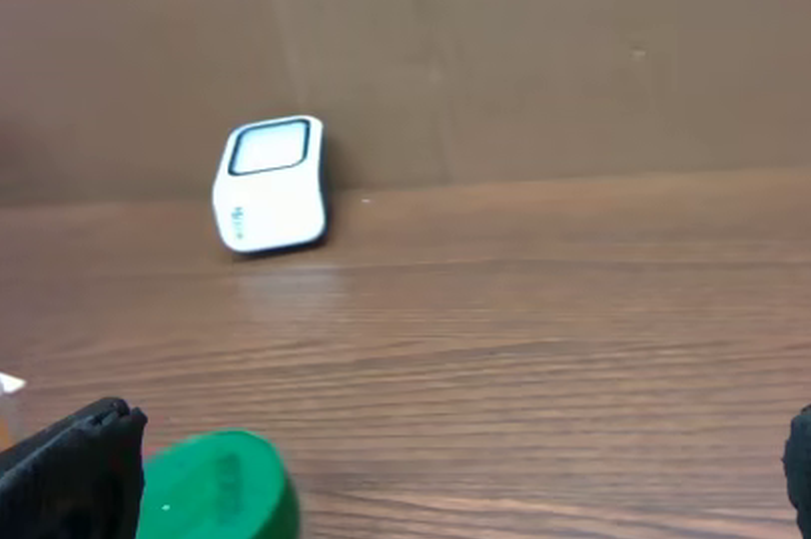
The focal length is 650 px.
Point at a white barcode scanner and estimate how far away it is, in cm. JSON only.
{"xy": [270, 184], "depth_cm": 54.0}
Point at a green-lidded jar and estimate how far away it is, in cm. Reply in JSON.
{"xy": [214, 496], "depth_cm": 22.3}
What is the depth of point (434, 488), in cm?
31.4
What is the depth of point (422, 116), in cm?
63.2
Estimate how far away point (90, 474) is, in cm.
8.0
